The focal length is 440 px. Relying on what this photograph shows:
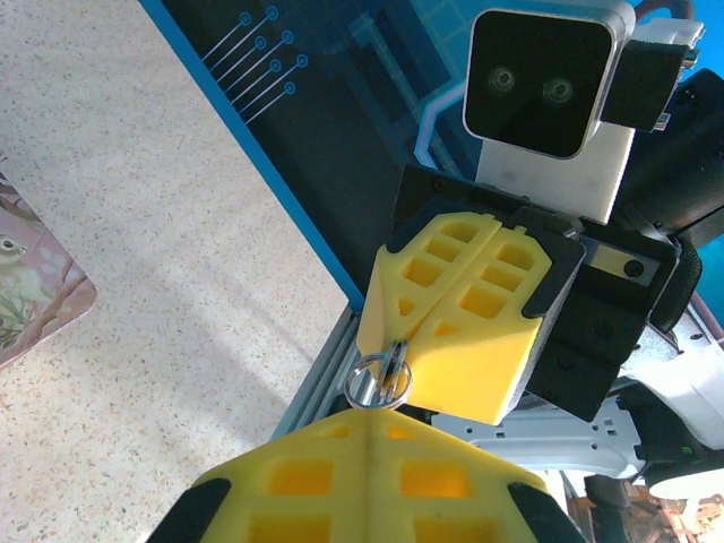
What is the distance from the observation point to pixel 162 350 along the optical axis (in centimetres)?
41.1

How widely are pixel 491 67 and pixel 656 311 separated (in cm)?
18.0

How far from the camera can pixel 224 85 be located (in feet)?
2.226

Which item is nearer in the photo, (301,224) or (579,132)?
(579,132)

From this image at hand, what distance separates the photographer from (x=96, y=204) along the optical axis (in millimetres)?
416

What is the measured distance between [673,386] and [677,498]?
0.537 ft

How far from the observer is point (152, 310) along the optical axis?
419 millimetres

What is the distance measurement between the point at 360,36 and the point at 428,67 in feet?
0.334

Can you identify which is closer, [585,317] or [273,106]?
[585,317]

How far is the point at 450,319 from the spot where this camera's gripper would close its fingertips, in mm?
34

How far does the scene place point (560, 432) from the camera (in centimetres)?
41.4

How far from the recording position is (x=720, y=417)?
0.336m

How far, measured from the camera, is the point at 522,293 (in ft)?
0.378

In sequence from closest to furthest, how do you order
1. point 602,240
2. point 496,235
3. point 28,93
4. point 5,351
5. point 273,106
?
1. point 496,235
2. point 602,240
3. point 5,351
4. point 28,93
5. point 273,106

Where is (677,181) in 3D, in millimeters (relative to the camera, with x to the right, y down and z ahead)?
(136, -38, 188)

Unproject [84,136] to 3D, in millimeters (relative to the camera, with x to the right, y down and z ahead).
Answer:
(-277, -134, 435)

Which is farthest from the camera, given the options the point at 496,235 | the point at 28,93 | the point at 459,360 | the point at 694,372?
the point at 28,93

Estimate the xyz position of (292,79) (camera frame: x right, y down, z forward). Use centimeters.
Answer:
(-10.3, -28.2, 64.7)

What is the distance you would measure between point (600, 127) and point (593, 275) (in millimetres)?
50

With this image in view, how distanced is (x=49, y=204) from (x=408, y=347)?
1.317ft

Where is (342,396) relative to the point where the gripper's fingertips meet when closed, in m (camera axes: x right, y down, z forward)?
(-0.028, 0.135, 0.501)

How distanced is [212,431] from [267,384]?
0.093m

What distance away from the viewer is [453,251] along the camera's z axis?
13.0 centimetres

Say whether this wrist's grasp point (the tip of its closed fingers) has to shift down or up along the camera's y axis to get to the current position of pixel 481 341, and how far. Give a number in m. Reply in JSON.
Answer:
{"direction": "up", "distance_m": 0.018}

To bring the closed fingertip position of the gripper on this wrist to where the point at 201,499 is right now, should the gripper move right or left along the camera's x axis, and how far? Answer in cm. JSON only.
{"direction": "left", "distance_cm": 2.3}

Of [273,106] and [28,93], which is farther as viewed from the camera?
[273,106]

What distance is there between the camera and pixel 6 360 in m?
0.237
